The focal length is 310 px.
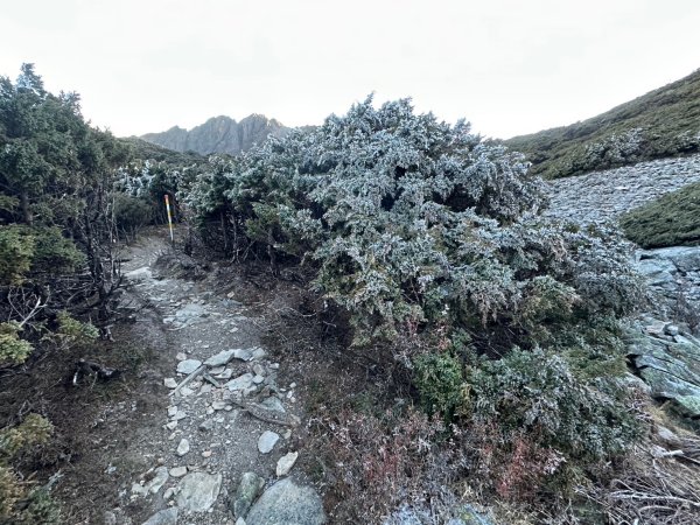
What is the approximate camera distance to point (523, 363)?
9.39 feet

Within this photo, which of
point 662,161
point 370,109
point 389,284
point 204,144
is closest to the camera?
point 389,284

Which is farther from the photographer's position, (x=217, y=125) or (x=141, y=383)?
(x=217, y=125)

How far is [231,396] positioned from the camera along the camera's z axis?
3457 millimetres

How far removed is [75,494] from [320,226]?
11.6ft

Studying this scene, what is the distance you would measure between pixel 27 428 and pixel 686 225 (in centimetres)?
1155

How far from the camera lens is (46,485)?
7.60ft

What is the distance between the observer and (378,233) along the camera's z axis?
394 cm

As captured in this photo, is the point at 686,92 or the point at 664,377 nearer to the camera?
the point at 664,377

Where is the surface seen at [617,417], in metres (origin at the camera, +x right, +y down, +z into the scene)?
(2.16, 1.25, 2.53)

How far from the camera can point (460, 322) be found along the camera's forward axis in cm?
355

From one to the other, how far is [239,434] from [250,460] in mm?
300

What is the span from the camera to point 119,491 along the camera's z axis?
2496mm

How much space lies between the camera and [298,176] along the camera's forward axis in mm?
5207

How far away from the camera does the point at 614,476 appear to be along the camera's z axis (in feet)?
7.81

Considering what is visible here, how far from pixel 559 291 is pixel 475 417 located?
163 cm

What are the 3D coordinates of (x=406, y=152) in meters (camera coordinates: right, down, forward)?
(0.83, -1.62, 4.61)

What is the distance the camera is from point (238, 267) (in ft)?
20.8

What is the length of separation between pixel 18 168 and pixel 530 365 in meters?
5.39

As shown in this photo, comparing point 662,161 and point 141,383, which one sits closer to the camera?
point 141,383

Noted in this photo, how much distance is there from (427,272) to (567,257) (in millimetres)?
1787

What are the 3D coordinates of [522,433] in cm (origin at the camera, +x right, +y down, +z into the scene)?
(133, 132, 242)

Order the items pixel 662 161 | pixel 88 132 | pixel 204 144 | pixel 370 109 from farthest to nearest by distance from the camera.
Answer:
pixel 204 144 > pixel 662 161 > pixel 370 109 > pixel 88 132
